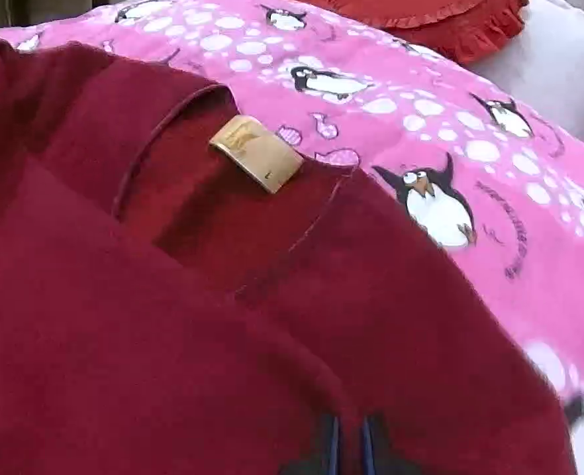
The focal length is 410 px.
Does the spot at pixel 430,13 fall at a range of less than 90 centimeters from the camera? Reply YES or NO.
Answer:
YES
